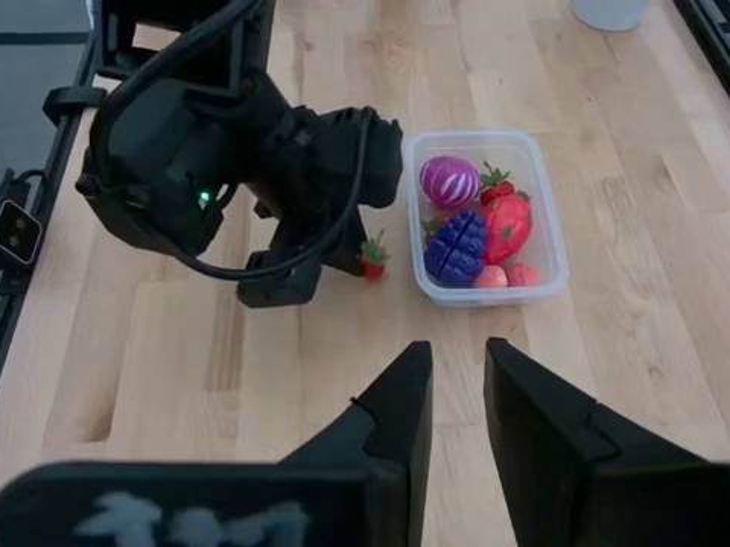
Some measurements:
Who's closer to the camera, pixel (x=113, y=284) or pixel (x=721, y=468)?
Pixel (x=721, y=468)
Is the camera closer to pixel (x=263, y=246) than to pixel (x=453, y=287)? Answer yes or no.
No
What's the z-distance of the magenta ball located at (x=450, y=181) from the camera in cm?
42 cm
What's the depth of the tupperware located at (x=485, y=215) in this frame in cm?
41 cm
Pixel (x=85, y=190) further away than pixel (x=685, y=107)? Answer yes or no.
No
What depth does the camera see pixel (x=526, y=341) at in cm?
40 cm
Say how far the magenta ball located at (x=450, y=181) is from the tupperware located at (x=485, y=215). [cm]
4 cm
